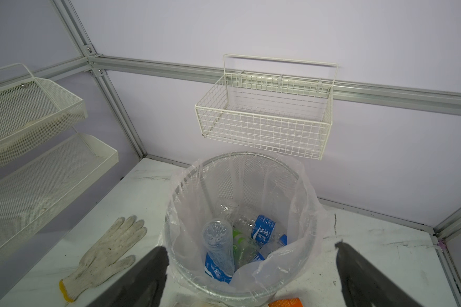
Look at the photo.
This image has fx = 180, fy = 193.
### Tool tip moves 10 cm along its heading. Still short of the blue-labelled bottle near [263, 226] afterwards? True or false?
True.

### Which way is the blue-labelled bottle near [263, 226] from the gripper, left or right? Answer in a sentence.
The blue-labelled bottle near [263, 226] is positioned to the gripper's right.

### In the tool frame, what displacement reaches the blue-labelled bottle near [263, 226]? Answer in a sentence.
Move 4.0 cm to the right, 27.0 cm down and 25.9 cm forward.

